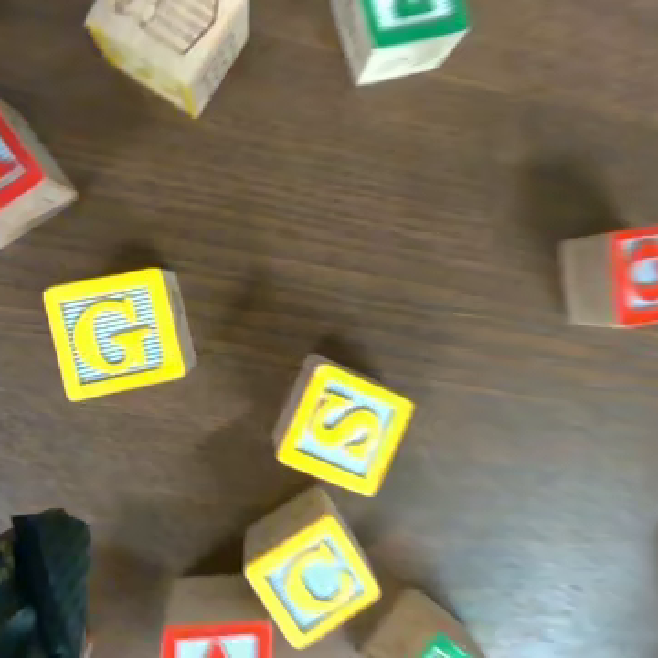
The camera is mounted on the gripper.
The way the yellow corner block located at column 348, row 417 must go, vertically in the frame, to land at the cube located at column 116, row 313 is up.
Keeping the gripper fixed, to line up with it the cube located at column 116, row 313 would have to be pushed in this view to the right.
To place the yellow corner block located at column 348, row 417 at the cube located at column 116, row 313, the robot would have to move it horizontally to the left in the image.
